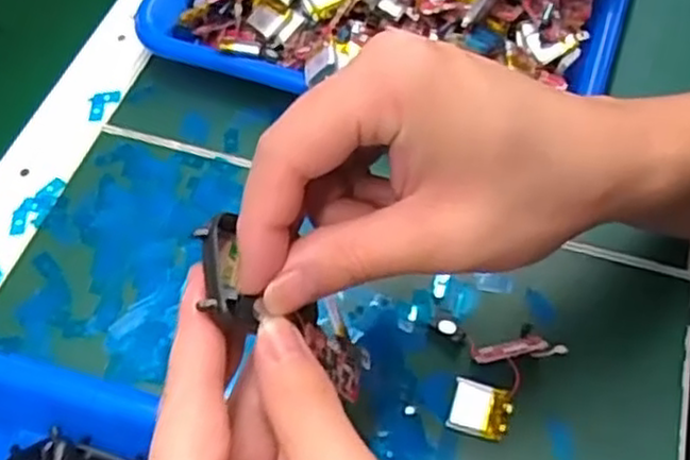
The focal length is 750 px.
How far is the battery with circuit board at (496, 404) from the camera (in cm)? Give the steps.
Edges: (530, 329), (453, 430)
Actual size ≈ 5.2 cm
Apparent size = √((530 − 453)² + (430 − 329)²) = 127 px
Depth = focal length × actual size / apparent size = 750 × 5.2 / 127 = 30.7 cm
